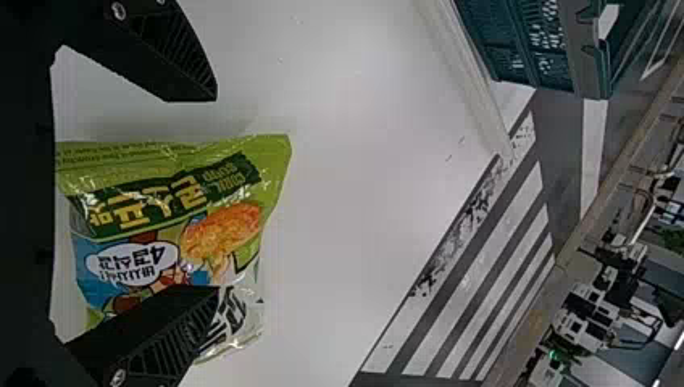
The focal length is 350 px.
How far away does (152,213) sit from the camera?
0.214 m

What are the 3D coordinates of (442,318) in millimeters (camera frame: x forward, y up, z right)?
(3083, -1118, 841)

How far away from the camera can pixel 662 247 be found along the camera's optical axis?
439.89 inches

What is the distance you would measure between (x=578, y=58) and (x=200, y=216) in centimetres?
43.3

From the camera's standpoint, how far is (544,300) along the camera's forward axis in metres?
5.976

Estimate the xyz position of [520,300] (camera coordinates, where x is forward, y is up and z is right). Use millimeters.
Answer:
(4980, -1558, 2469)

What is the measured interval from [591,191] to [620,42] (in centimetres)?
595.0

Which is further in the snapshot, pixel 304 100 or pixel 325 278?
pixel 325 278

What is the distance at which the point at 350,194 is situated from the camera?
0.438m

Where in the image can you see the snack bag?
(145,242)

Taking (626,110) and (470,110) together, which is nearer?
(470,110)

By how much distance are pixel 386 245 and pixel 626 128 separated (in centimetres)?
642.1

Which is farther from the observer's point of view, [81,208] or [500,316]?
[500,316]

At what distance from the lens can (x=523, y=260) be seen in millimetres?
4169

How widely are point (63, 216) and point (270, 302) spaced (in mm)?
234

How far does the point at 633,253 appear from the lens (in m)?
7.350

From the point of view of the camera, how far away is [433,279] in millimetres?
2605

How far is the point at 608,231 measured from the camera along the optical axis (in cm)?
733.9
